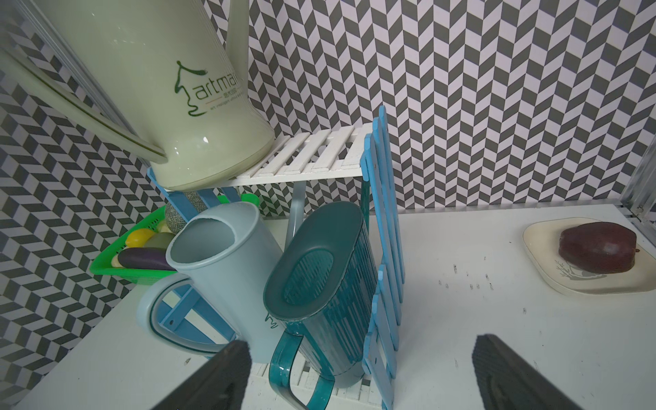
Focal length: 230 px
Does aligning the hand with the dark teal jug at (311, 308) involve moving right?
a) Yes
b) No
Answer: b
Does aligning the hand with the cream jug at (149, 49) involve moving right?
a) No
b) Yes
Answer: a
For the gripper to line up with the cream jug at (149, 49), what vertical move in the gripper's own frame is needed?
a) down 4.4 inches
b) up 4.4 inches
Answer: b
How far must the end effector move forward until its tips are level with the dark teal jug at (311, 308)?
a) 3.4 inches
b) 0.9 inches
c) 1.8 inches
Answer: a
